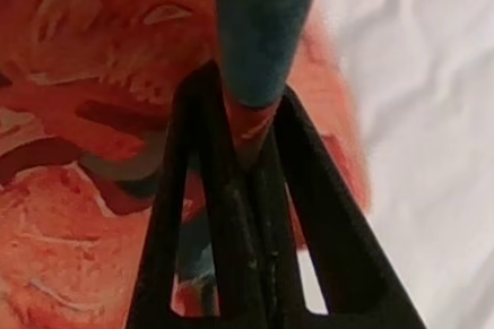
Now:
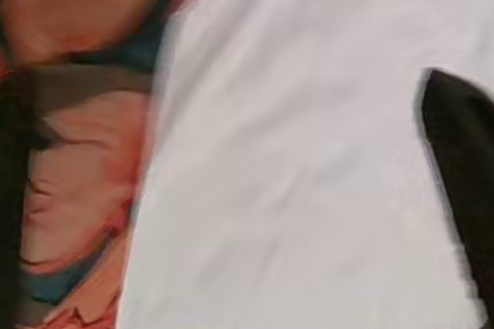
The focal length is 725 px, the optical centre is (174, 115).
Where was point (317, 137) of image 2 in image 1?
out of view
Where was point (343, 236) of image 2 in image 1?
out of view
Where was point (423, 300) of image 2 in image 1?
out of view
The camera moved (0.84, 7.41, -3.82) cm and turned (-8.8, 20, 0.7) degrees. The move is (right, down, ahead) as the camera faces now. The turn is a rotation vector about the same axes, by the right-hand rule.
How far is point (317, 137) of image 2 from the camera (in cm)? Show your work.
Match in image 1: out of view, so can't triangulate
Depth by eye: about 55.6 cm
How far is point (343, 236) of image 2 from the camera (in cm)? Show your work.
Match in image 1: out of view, so can't triangulate
Depth by eye: about 55.5 cm
